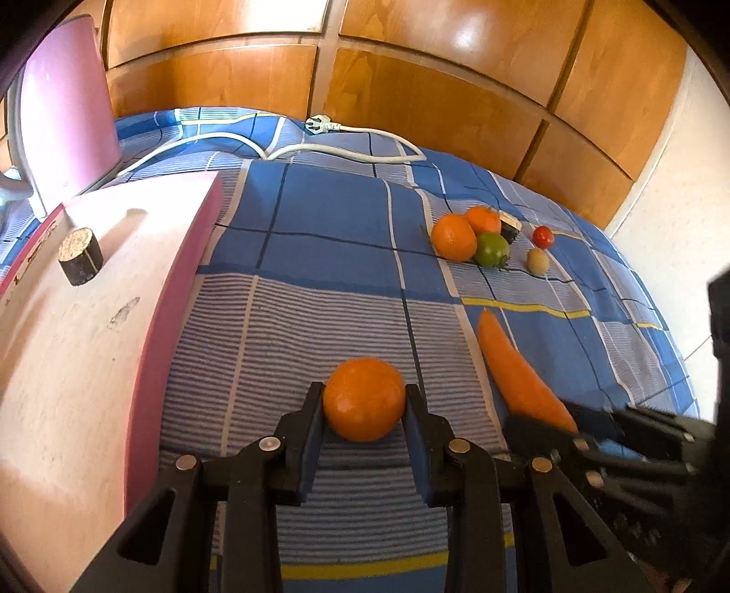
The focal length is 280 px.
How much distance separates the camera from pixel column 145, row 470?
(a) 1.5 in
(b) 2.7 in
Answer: (b)
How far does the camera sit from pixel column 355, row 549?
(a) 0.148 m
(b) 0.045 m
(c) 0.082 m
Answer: (c)
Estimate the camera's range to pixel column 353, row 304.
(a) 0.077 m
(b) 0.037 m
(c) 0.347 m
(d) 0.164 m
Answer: (d)
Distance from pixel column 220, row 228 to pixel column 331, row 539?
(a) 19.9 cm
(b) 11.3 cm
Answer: (a)
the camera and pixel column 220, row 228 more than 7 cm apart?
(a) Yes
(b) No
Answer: (a)
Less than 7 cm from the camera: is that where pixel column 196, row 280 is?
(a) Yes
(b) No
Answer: (b)
